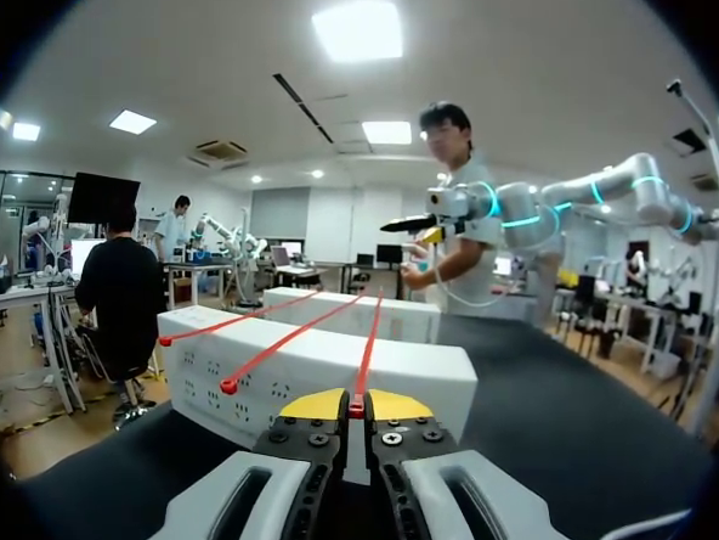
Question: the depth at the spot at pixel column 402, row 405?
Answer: about 8.7 cm

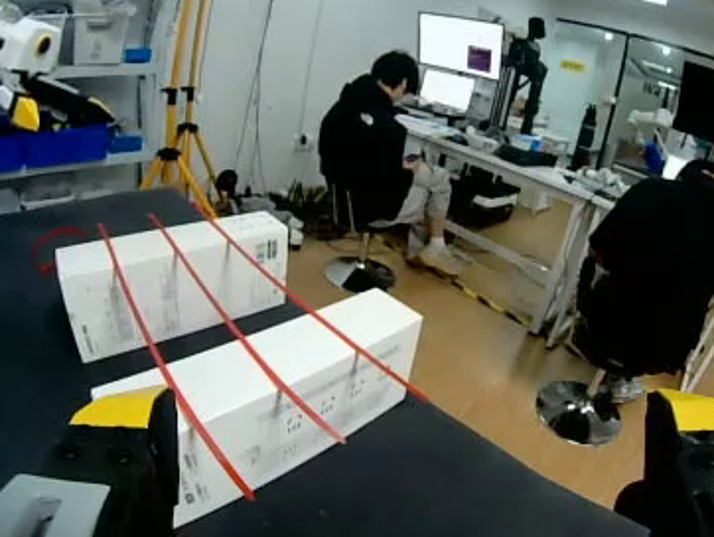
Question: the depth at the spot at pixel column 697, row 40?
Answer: about 344.5 cm

